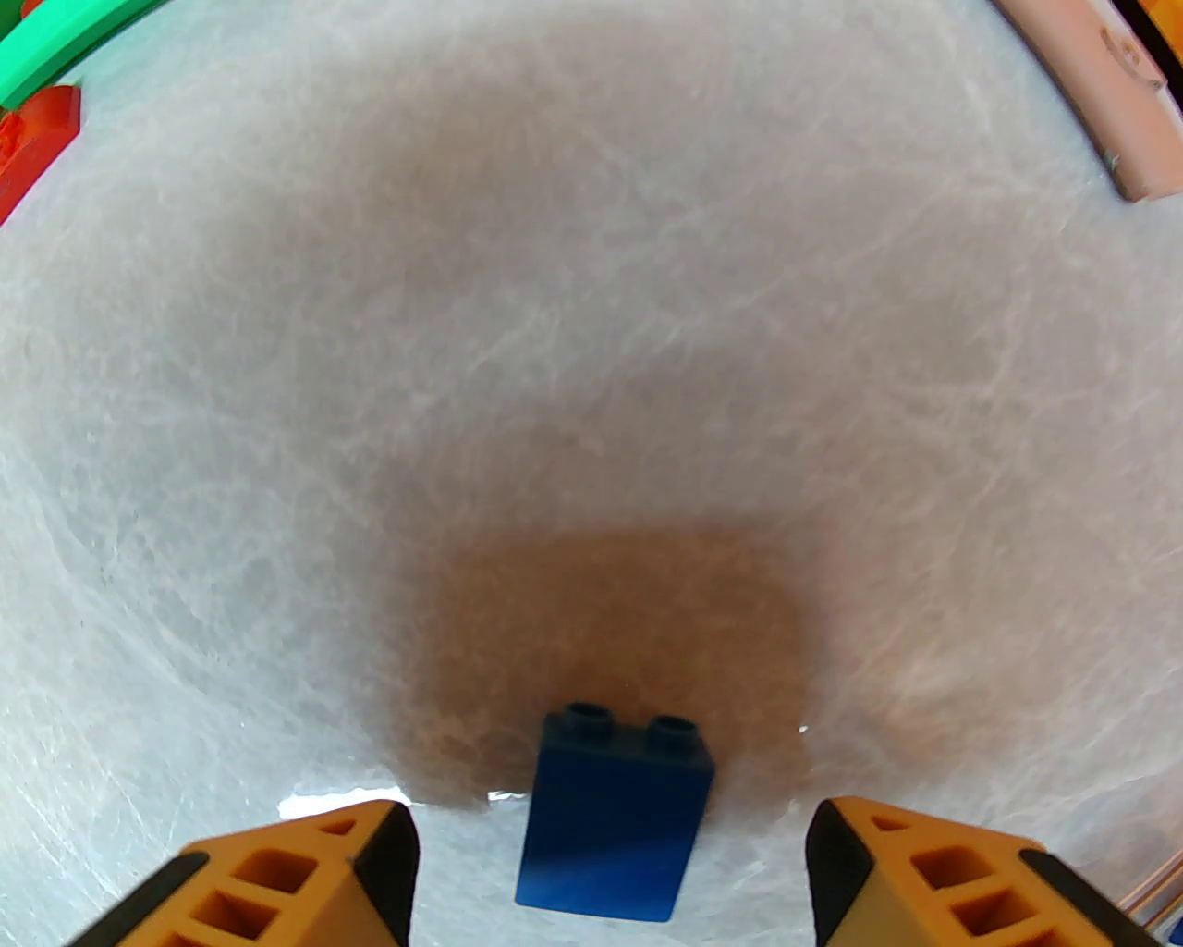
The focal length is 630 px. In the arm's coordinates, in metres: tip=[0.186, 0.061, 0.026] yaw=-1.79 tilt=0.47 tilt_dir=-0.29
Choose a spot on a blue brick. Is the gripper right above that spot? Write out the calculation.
Blue brick: pixel (615, 824)
Spot straight below the gripper: (606, 790)
Offset right in the image ≈ 0.002 m
Offset up in the image ≈ -0.007 m
Image right, in the arm's axes = (cos(yaw), sin(yaw)) = (cos(-1.79), sin(-1.79)) = (-0.217, -0.976)
Image up, in the arm's axes = (-sin(yaw), cos(yaw)) = (0.976, -0.217)
Move = offset right * image right + offset up * image up = 0.002 * (-0.217, -0.976) + (-0.007) * (0.976, -0.217) = (-0.007, 0.000) m
New position = tip + move = (0.186, 0.061) + (-0.007, 0.000) = (0.179, 0.061) m
Length of the move = sqrt((-0.007)^2 + 0.000^2) = 0.007 m
Lined up (within 0.02 m)? 0.007 < 0.02, so yes
